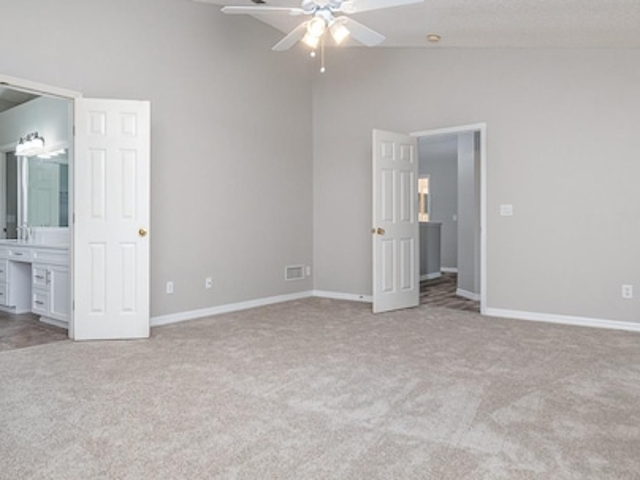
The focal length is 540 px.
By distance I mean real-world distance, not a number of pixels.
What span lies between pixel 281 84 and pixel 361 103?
1.02m

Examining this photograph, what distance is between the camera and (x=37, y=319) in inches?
214

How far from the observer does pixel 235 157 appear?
5.83 meters

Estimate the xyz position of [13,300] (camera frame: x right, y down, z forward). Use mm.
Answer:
(-3352, 653, 5777)

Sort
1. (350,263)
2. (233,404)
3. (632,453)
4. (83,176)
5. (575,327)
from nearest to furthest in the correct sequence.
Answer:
1. (632,453)
2. (233,404)
3. (83,176)
4. (575,327)
5. (350,263)

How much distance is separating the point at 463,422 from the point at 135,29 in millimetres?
4258

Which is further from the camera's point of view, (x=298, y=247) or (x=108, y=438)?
(x=298, y=247)

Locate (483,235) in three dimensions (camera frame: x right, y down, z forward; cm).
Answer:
(172, -6, 573)

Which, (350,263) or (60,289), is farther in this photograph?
(350,263)

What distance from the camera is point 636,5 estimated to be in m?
3.98

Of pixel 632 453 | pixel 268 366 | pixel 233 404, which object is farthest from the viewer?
pixel 268 366

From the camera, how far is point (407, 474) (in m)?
2.20

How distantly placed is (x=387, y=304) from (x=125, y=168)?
10.1ft

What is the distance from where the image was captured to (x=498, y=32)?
4994mm

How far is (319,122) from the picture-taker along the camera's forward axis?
22.5 ft

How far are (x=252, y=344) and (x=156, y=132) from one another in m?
2.24

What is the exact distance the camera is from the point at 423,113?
242 inches

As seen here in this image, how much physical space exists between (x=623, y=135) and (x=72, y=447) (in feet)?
16.8

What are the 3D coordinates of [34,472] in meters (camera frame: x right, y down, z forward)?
(-1.14, 0.93, 2.15)

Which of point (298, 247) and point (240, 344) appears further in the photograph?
point (298, 247)

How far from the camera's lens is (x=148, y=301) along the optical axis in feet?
15.2

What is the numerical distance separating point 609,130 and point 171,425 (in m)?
4.68

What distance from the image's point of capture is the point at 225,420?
2.74 m
